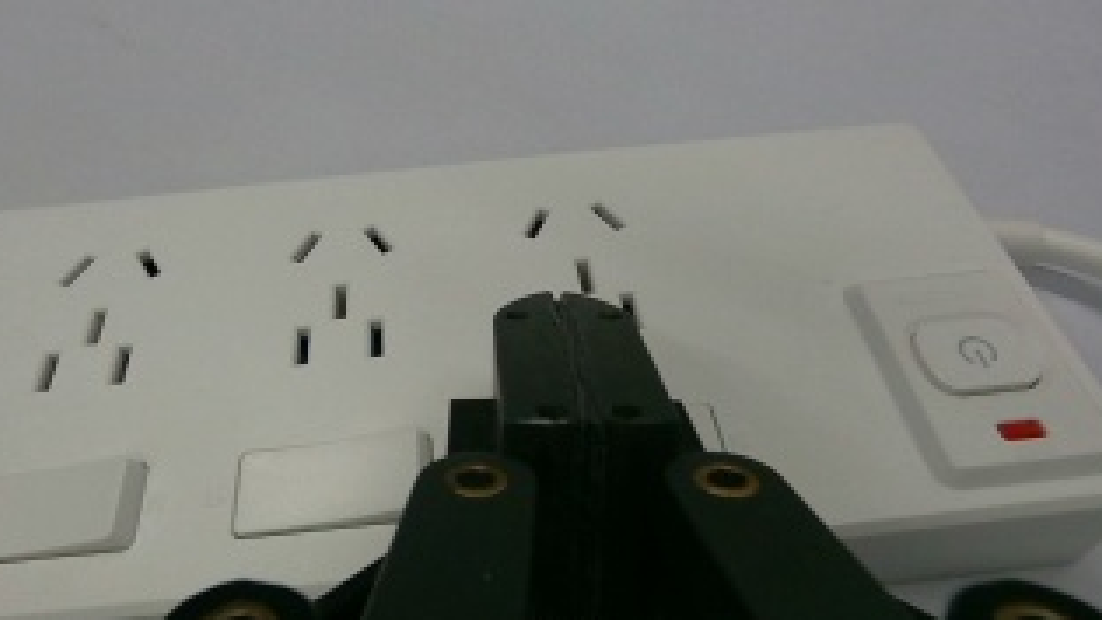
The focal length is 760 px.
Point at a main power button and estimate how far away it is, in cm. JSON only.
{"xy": [981, 355], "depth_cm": 11.8}
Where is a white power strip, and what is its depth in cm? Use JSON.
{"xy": [120, 422], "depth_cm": 12.2}
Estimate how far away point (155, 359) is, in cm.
12.9
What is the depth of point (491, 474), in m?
0.074
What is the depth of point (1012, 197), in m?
0.176
